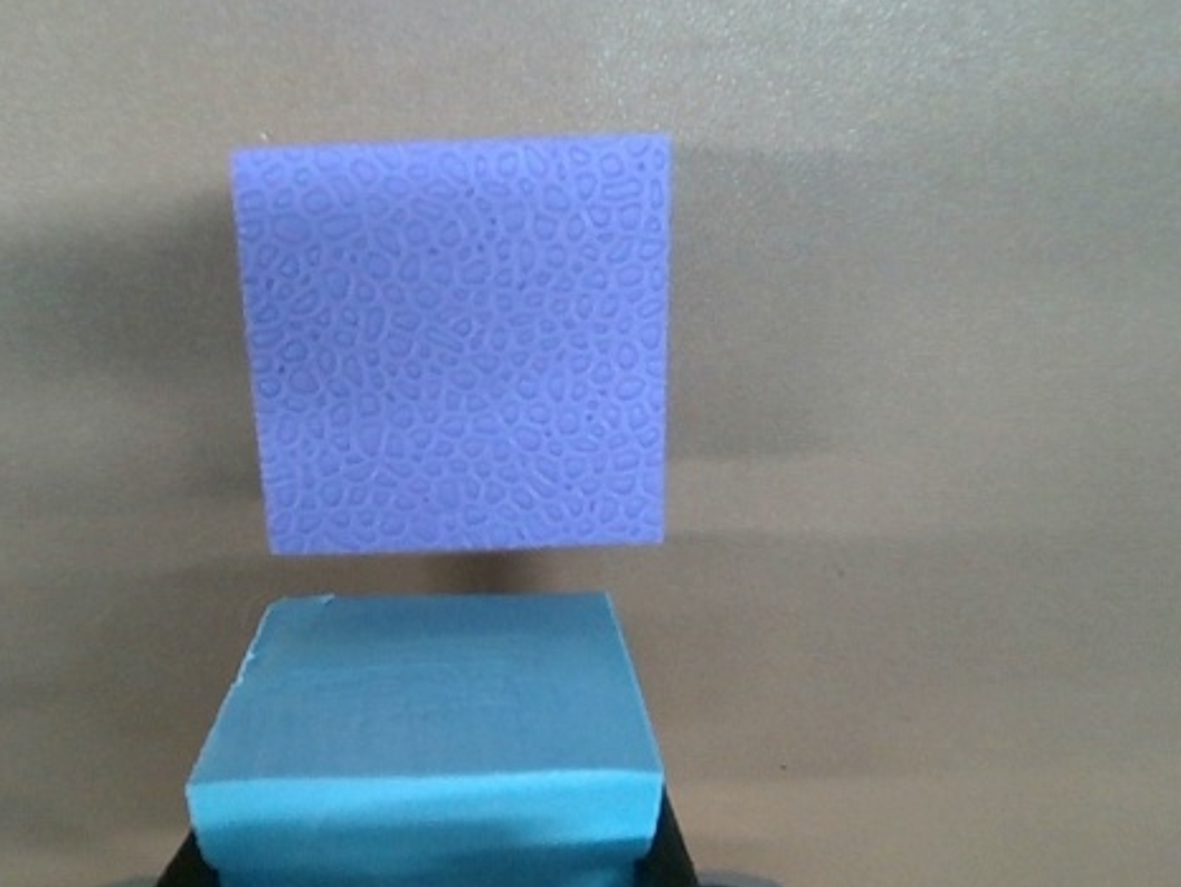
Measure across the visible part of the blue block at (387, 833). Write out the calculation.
Real size ≈ 5.9 cm
Endpoints: (198, 833), (652, 833)
Size in pixels = 652 - 198 = 454 px
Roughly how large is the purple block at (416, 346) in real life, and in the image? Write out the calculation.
Real size ≈ 5.8 cm
Endpoints: (249, 352), (664, 339)
Size in pixels = √((664 - 249)² + (352 - 339)²) = 415 px
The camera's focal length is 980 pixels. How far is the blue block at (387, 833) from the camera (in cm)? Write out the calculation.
Distance = focal length × real size / size in pixels = 980 × 5.9 / 454 = 12.7 cm
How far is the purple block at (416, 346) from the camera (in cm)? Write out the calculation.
Distance = focal length × real size / size in pixels = 980 × 5.8 / 415 = 13.7 cm
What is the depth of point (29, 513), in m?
0.212
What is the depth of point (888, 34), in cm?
18.4
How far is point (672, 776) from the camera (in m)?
0.233
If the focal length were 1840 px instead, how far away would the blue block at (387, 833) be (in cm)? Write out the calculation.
Distance = focal length × real size / size in pixels = 1840 × 5.9 / 454 = 23.9 cm
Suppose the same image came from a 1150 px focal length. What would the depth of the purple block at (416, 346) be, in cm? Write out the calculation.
Distance = focal length × real size / size in pixels = 1150 × 5.8 / 415 = 16.1 cm
